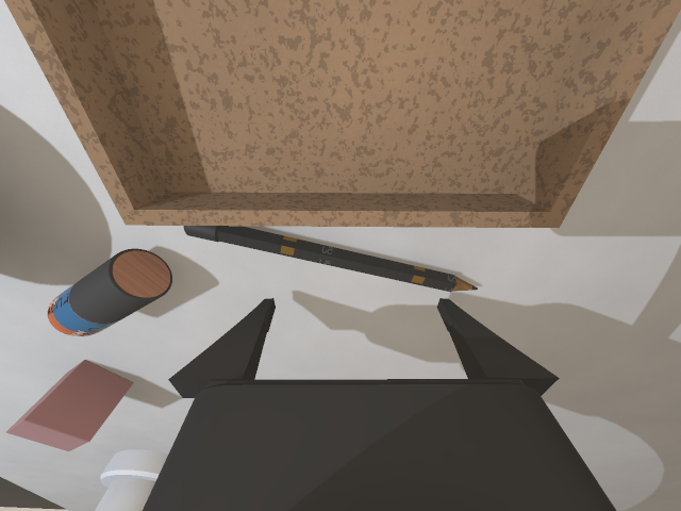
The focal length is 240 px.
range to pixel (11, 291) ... 134 millimetres
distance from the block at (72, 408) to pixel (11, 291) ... 82 millimetres
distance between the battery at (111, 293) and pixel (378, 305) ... 124 millimetres
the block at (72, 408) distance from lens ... 153 millimetres
